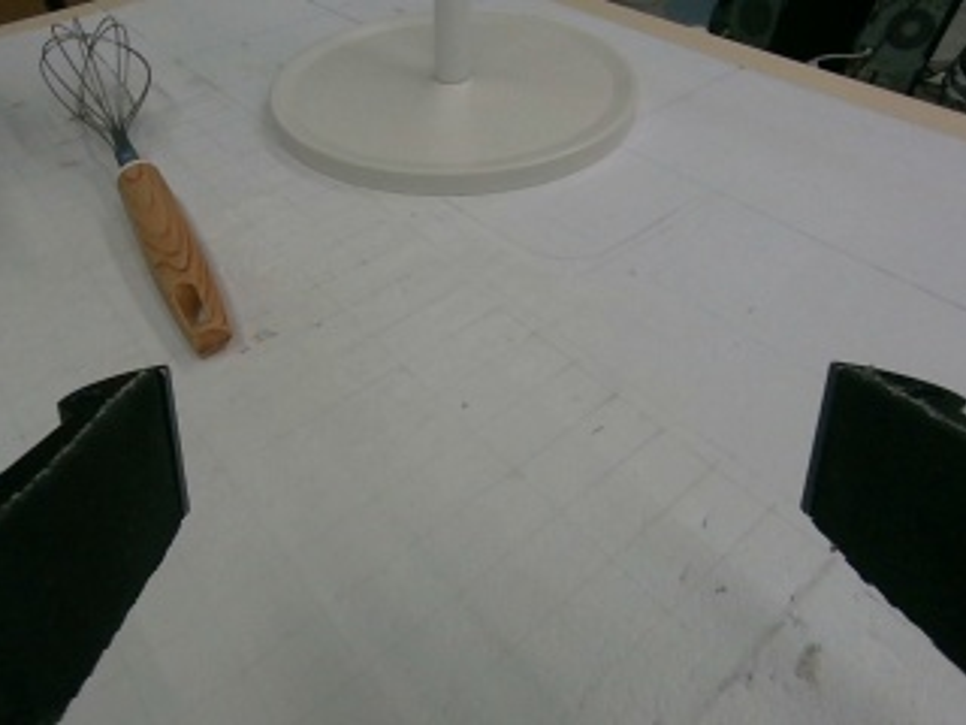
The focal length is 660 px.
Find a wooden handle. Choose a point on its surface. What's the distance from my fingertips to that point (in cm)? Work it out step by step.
Where the fingertips would meet: pixel (473, 400), depth ~ 11.2 cm
Wooden handle: pixel (161, 228), depth ~ 27.1 cm
Ahead = object depth - fingertip depth = 27.1 - 11.2 = 15.9 cm
Right of the fingertips ~ -11.6 cm
Down from the fingertips ~ -6.2 cm
Total distance = sqrt(ahead**2 + right**2 + down**2) = sqrt(15.9**2 + (-11.6)**2 + (-6.2)**2) = 20.6 cm
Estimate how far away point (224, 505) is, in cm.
20.1
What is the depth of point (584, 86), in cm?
36.3
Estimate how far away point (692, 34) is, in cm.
43.2
